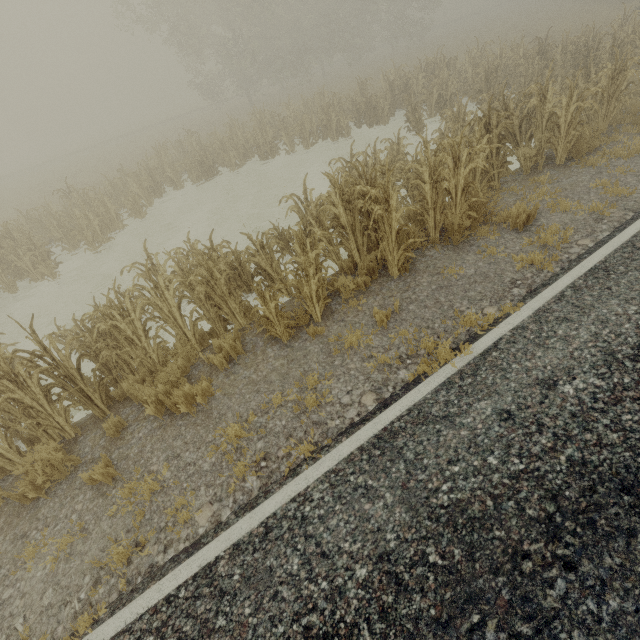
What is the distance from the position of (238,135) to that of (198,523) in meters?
17.7

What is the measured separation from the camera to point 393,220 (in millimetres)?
5273

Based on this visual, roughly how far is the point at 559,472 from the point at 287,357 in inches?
142

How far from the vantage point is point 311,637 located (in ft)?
8.24

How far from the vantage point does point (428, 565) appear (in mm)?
2654

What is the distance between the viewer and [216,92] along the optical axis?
31062 millimetres

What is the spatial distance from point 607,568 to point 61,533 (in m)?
5.55

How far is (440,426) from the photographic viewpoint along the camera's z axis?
3.54m

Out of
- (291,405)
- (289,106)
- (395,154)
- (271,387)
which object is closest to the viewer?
(291,405)

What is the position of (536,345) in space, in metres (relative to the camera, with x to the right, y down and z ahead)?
(2.70, 0.32, 4.00)

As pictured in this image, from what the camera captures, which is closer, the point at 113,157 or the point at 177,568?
the point at 177,568

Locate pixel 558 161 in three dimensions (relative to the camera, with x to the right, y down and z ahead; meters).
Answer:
(5.74, -3.82, 7.70)

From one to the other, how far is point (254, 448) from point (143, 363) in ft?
9.86

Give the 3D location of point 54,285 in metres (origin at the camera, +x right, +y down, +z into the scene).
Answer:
(-9.58, -1.24, 11.55)

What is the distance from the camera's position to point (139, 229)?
1419 cm

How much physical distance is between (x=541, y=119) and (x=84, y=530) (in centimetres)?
1159

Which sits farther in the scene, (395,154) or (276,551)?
(395,154)

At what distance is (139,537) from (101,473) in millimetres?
1072

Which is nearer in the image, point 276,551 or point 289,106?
point 276,551

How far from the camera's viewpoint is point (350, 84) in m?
23.7

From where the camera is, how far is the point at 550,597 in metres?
2.33

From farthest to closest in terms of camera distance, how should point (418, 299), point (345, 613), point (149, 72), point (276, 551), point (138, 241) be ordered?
1. point (149, 72)
2. point (138, 241)
3. point (418, 299)
4. point (276, 551)
5. point (345, 613)

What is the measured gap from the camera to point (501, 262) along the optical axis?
221 inches
